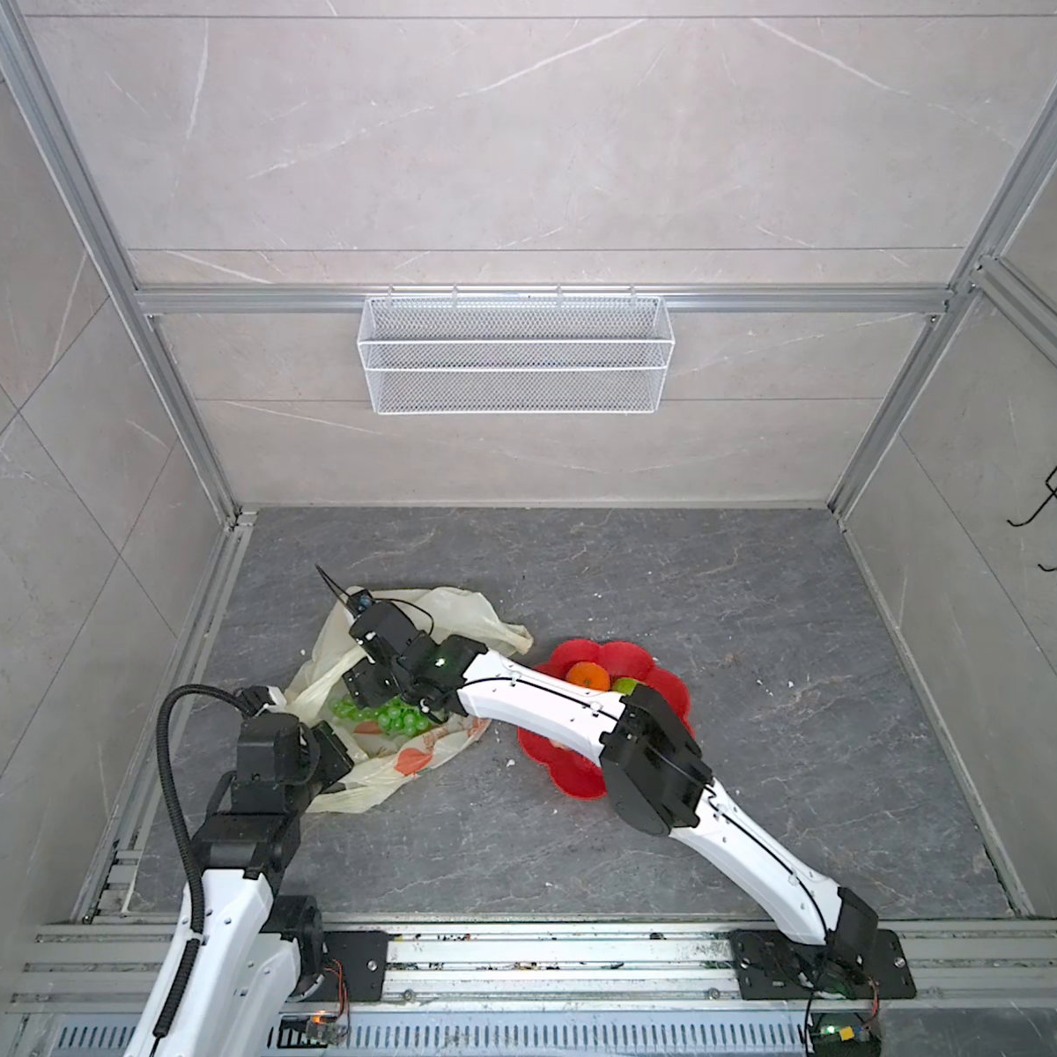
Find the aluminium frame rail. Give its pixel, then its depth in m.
(239, 521), 1.239 m
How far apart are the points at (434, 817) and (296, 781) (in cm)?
25.1
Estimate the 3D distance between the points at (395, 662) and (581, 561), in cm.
50.2
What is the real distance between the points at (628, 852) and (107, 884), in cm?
68.0
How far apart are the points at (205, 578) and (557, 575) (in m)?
0.651
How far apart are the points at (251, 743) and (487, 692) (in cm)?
23.5
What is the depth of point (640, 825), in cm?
64.1
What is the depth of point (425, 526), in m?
1.202
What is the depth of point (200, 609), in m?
1.137
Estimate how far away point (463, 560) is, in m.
1.151
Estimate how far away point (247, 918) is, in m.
0.528
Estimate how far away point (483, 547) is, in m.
1.170
